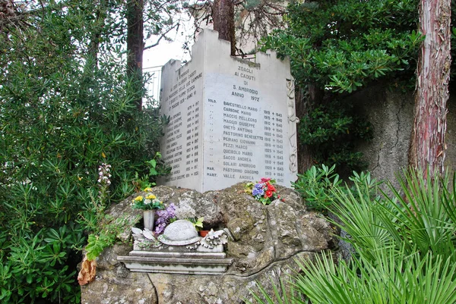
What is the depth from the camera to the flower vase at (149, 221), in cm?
467.2
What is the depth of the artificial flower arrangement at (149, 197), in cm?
468.8
